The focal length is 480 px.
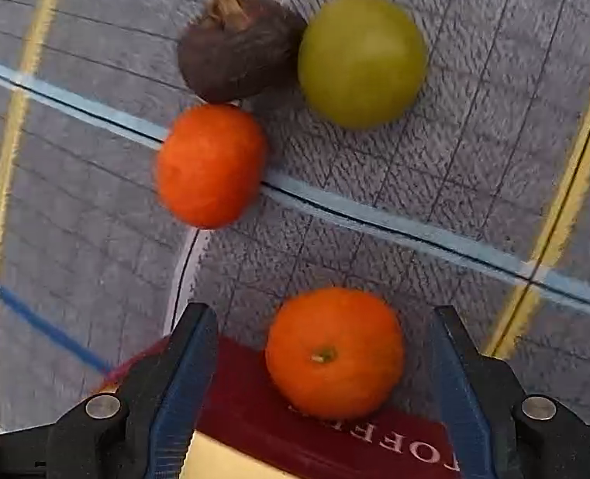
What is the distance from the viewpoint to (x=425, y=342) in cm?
15.0

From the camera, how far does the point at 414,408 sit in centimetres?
15.5

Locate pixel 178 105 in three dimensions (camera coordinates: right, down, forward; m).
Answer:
(-0.042, -0.046, 0.160)

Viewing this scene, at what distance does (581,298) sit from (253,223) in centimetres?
11.1

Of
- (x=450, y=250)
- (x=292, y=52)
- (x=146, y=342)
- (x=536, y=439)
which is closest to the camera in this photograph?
(x=536, y=439)

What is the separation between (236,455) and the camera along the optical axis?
4.68 inches

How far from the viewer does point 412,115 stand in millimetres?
137

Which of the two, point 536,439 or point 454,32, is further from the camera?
point 454,32

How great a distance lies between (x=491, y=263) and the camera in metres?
0.139

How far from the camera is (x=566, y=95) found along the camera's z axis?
0.399ft

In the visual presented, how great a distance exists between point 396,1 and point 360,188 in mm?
60

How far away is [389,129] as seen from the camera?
14.0 cm

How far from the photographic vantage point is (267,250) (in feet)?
0.524

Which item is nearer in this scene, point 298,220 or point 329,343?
point 329,343

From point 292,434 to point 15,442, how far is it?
0.259 feet

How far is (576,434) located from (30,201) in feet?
0.701

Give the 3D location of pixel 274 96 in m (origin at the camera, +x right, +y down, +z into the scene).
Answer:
(-0.007, -0.046, 0.149)

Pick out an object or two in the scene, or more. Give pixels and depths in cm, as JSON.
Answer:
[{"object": "green fruit", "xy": [361, 59], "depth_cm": 10.9}, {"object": "red tin", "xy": [239, 387], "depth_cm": 14.5}, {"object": "orange fruit", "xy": [334, 353], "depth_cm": 12.6}, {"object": "brown fruit", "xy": [239, 47], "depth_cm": 11.8}]
